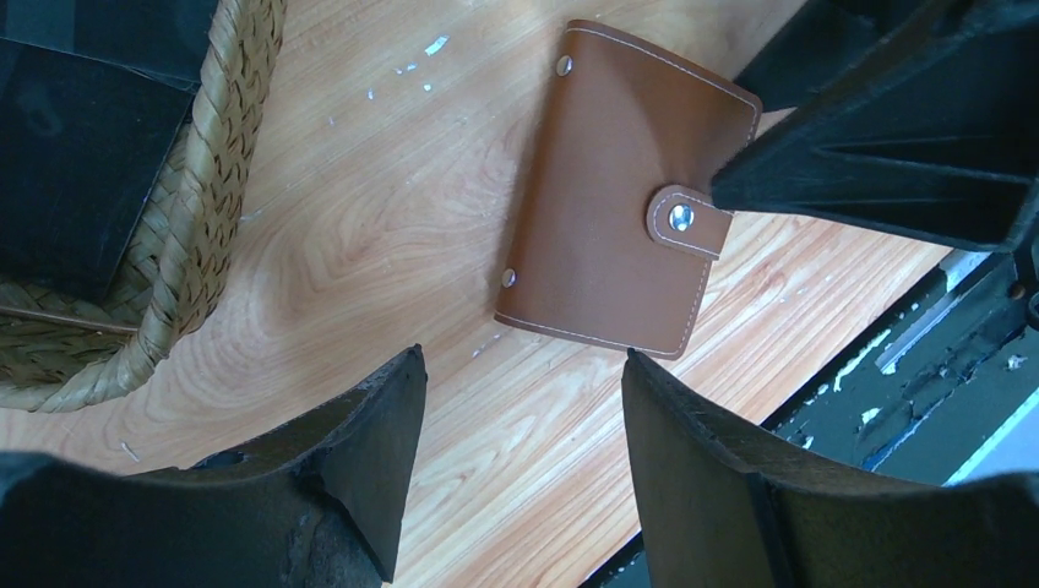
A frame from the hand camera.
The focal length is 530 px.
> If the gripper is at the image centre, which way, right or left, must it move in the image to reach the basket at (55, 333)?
left
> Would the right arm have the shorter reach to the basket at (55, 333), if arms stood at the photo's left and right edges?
no
